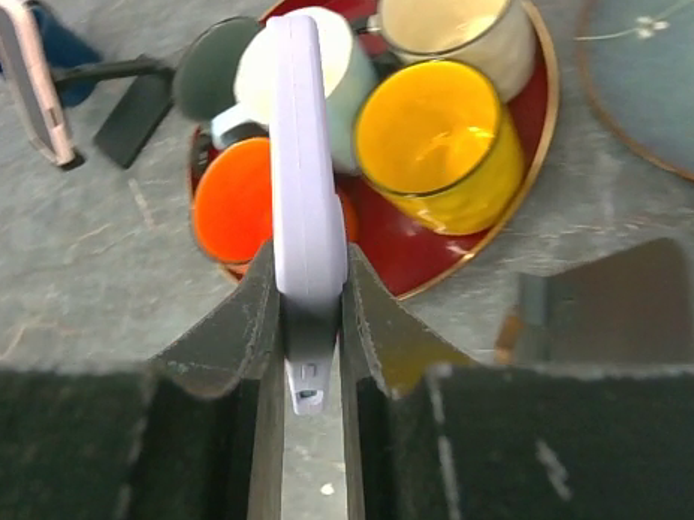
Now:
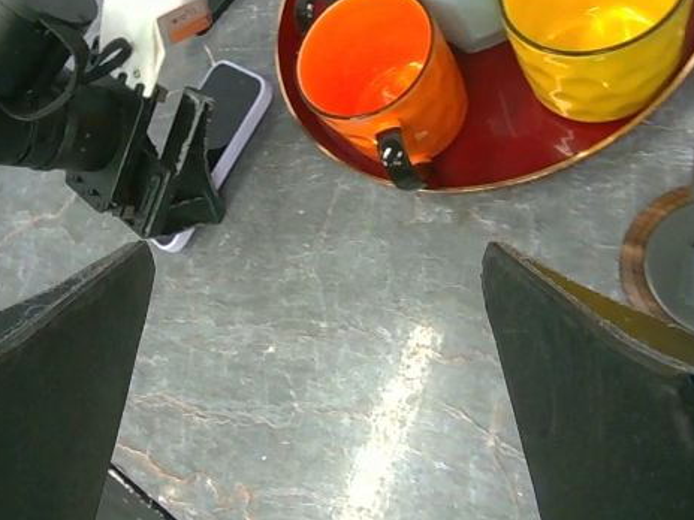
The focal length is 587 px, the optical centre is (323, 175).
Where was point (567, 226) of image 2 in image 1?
[449, 333]
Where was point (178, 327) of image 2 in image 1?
hidden
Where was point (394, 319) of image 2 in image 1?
[309, 436]
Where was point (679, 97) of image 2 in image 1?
[531, 205]
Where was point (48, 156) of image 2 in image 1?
moved
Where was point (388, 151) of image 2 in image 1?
hidden
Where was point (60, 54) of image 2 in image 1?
moved
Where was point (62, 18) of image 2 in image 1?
moved
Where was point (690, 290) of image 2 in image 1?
hidden
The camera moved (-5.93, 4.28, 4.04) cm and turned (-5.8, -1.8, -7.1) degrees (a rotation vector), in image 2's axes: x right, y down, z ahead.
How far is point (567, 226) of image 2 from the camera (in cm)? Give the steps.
Match in image 1: (449, 333)
Lens distortion: small
Corrected for the turn = (449, 333) rotated by (5.8, 1.8, 7.1) degrees = (449, 287)
Parallax in x = 449 - 567 = -118 px
Pixels from centre = 449 - 323 = 126 px
Depth = (focal length × move right - pixels from centre × move ahead) / parallax = (587 × (-5.93) - 126 × 4.04) / (-118) = (-3480.91 - 509.04) / (-118) = -3989.95 / (-118) = 33.8 cm
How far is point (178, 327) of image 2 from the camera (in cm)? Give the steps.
Match in image 1: hidden, so can't triangulate
Estimated depth ≈ 43.3 cm
